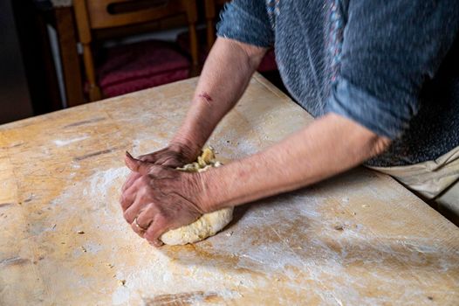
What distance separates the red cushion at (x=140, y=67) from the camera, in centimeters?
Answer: 285.2 cm
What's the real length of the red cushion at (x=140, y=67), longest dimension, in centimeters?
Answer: 31.9 cm
